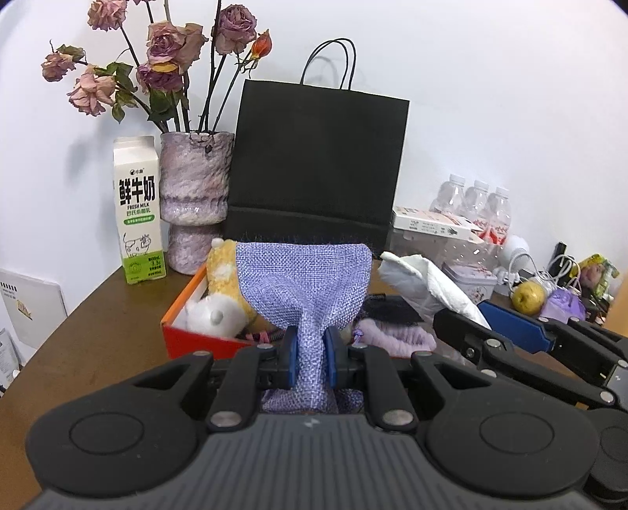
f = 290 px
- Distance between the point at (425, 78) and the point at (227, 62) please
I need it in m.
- It's about 0.375 m.
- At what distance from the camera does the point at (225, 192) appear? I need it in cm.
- Maybe 44.5 cm.
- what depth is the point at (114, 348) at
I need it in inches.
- About 11.2 in from the camera.
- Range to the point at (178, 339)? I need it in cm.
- Roughly 24.3 cm.
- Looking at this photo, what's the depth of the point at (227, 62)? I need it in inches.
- The point at (227, 62) sits about 17.2 in away.
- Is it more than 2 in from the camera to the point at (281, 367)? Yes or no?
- Yes.
